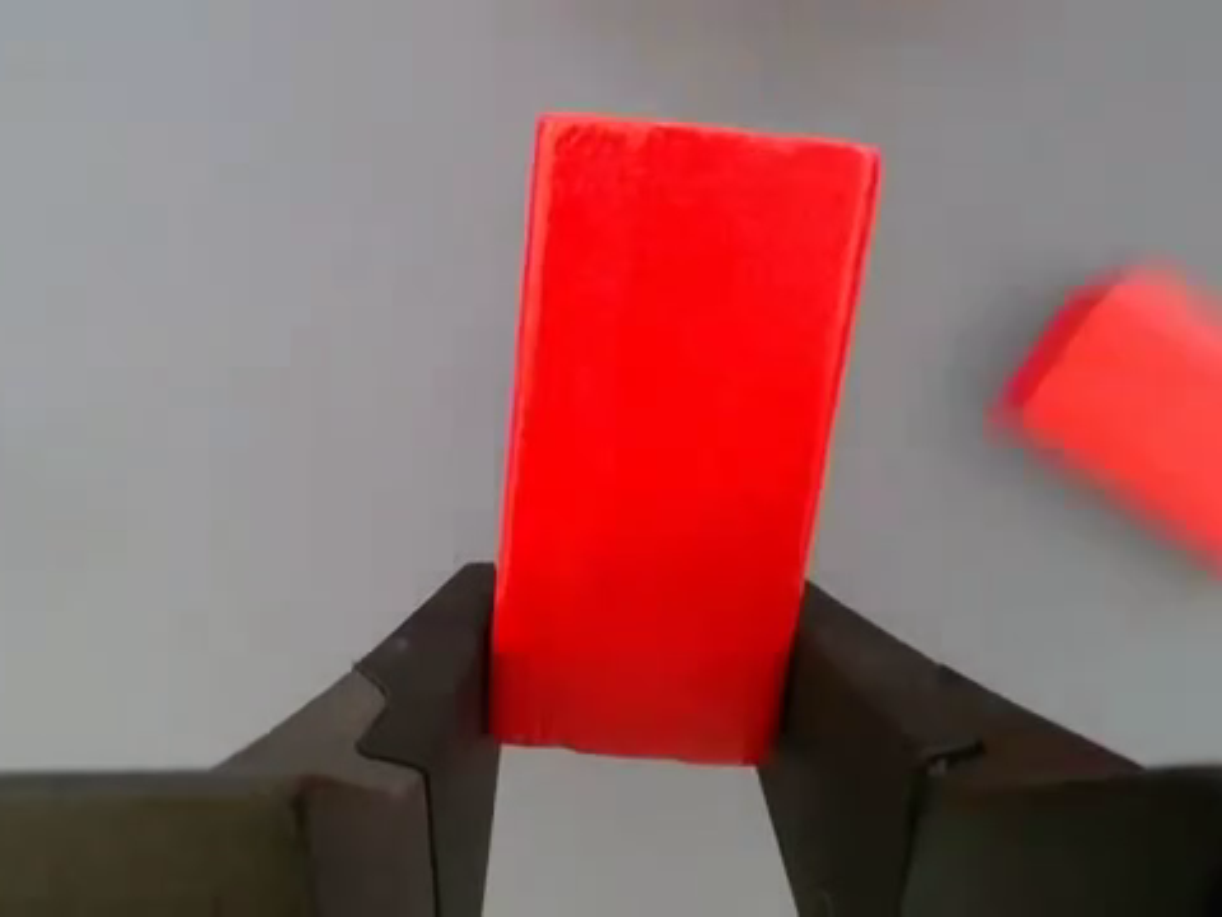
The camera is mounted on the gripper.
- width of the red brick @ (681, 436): 3.0 cm.
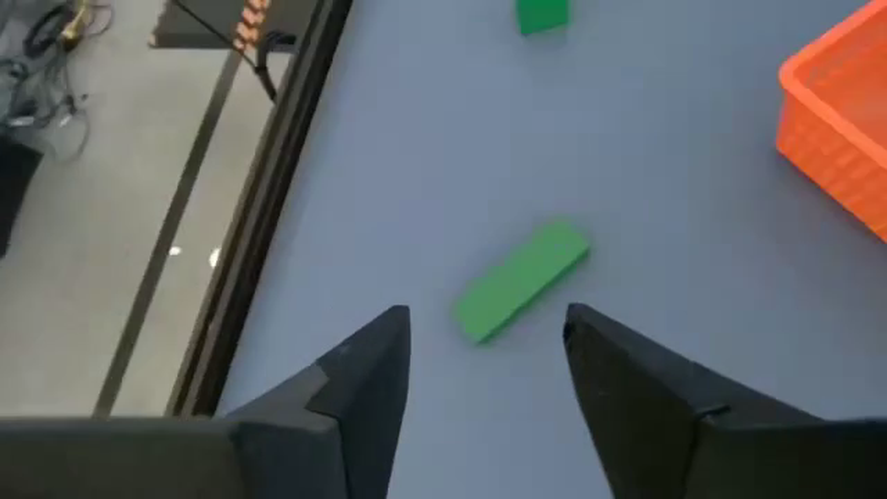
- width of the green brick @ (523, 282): 2.5 cm.
